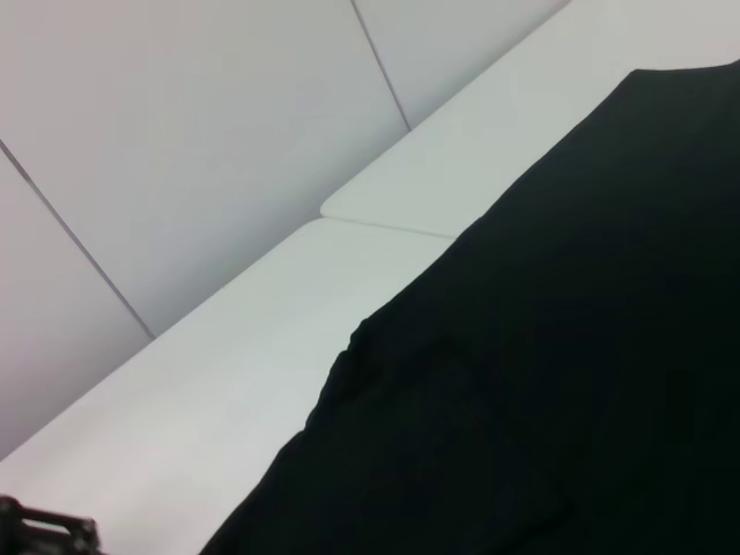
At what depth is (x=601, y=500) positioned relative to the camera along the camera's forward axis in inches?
12.80

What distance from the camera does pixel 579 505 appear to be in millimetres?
328

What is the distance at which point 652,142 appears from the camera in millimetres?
559

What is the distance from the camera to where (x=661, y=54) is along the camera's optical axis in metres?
0.69

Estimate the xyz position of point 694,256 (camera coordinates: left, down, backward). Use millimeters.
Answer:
(-193, -14, -430)

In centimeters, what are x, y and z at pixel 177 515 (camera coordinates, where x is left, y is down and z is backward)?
(12.8, 15.2, -45.5)

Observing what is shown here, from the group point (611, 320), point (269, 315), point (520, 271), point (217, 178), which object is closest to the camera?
point (611, 320)

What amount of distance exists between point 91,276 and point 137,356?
0.313 ft

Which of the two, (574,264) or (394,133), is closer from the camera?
(574,264)

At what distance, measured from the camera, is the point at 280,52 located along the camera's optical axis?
745 millimetres

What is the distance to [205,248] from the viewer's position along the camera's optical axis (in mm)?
755

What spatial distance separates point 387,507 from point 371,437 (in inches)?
2.21

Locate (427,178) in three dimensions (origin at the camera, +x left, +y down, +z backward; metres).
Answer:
(-0.051, -0.102, -0.706)

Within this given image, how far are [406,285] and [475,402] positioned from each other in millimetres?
166

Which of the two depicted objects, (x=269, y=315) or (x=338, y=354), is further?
(x=269, y=315)

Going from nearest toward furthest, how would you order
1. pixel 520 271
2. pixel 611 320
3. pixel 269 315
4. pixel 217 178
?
pixel 611 320
pixel 520 271
pixel 269 315
pixel 217 178

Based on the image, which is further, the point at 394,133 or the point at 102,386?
the point at 394,133

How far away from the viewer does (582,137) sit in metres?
0.62

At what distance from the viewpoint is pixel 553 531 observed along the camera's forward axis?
323mm

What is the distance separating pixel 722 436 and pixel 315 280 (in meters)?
0.39

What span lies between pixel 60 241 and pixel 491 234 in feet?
1.35

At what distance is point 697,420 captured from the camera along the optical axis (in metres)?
0.34

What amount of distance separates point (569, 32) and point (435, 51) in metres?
0.17
